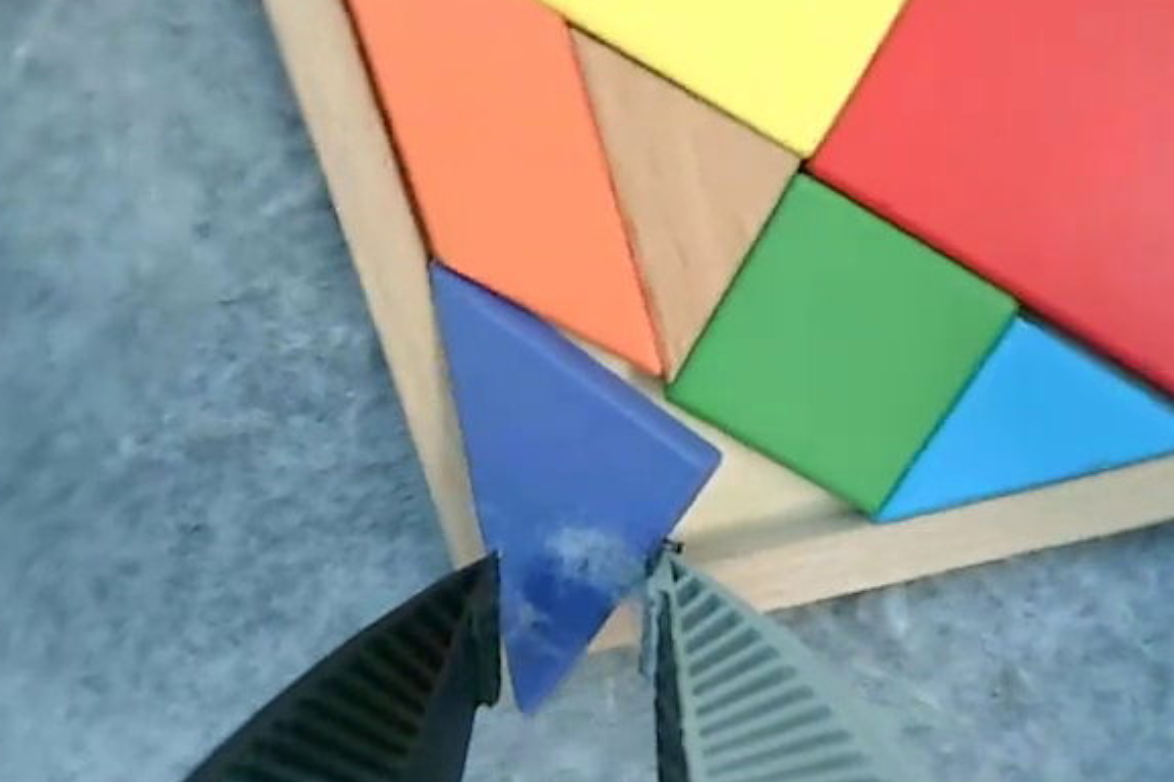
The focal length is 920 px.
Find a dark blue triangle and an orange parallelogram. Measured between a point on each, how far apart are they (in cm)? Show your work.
Dark blue triangle: pixel (556, 455), depth ≈ 12.9 cm
Orange parallelogram: pixel (495, 141), depth ≈ 12.1 cm
Offset across the image ≈ 4.2 cm
Depth offset = 12.9 - 12.1 = 0.8 cm
Distance = sqrt(offset across the image^2 + depth offset^2) = sqrt(4.2^2 + 0.8^2) = 4.3 cm
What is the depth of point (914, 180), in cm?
11.9
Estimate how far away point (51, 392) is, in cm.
14.2
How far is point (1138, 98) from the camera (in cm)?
11.6
